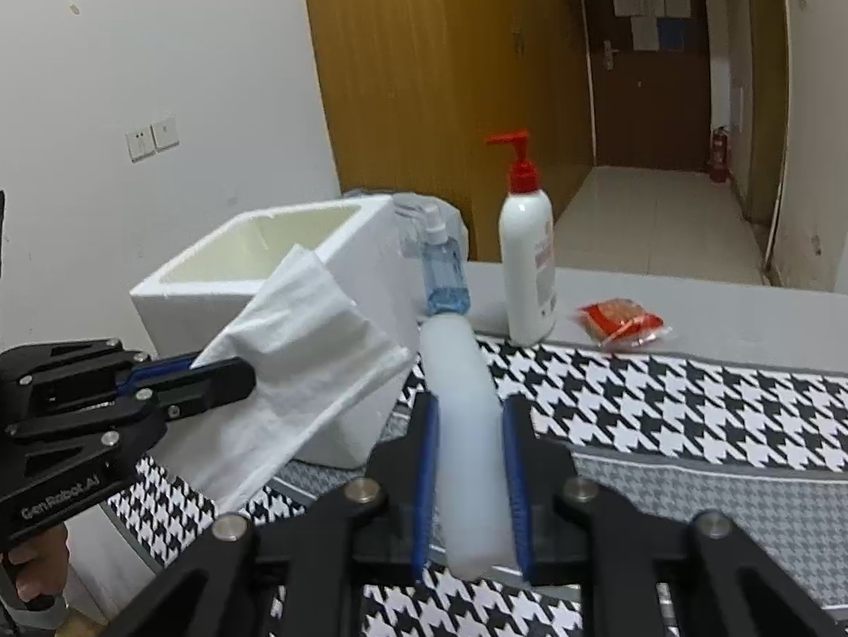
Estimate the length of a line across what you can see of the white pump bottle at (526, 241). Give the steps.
Real span ~ 20.0 cm
Opposite edges: (515, 131), (538, 344)
Span in pixels = sqrt((538 - 515)**2 + (344 - 131)**2) = 214 px
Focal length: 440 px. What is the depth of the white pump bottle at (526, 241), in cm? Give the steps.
Distance = focal length * real span / span in pixels = 440 * 20.0 / 214 = 41.1 cm
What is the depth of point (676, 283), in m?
0.487
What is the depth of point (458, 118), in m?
1.409
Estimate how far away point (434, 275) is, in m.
0.473
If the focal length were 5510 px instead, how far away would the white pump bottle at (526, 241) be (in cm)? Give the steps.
Distance = focal length * real span / span in pixels = 5510 * 20.0 / 214 = 515.0 cm
